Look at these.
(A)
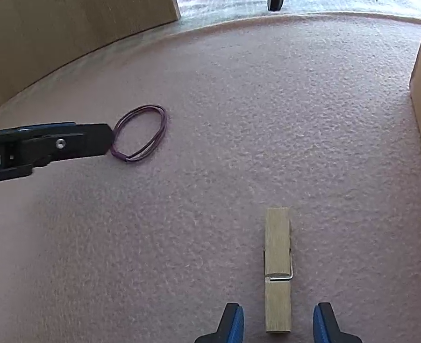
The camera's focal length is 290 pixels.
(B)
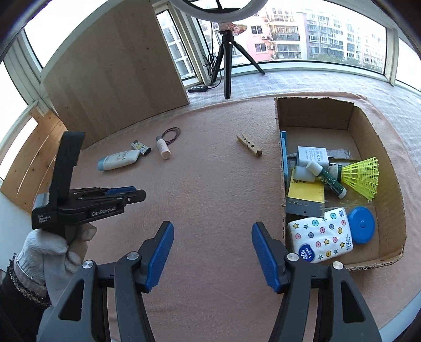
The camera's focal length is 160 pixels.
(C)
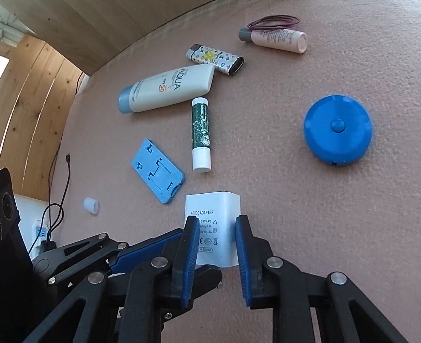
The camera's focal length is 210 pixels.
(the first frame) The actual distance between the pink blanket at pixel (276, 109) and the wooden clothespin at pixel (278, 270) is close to 11.0cm.
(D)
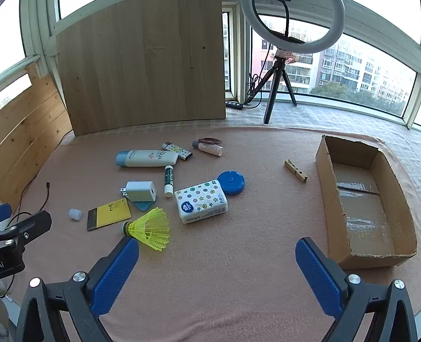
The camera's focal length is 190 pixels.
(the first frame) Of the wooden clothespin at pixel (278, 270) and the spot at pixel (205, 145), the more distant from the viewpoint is the spot at pixel (205, 145).
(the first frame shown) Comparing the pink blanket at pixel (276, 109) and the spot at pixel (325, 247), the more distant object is the pink blanket at pixel (276, 109).
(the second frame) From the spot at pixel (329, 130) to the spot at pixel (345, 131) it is 3.8cm.
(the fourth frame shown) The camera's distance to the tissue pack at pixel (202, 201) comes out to 27.8cm.
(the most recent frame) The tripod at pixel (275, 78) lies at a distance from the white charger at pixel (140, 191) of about 42.8cm.
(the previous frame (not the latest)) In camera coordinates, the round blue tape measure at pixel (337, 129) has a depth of 11.5cm.
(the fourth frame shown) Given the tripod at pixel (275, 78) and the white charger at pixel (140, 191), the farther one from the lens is the tripod.
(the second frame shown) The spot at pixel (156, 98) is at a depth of 40.1cm.
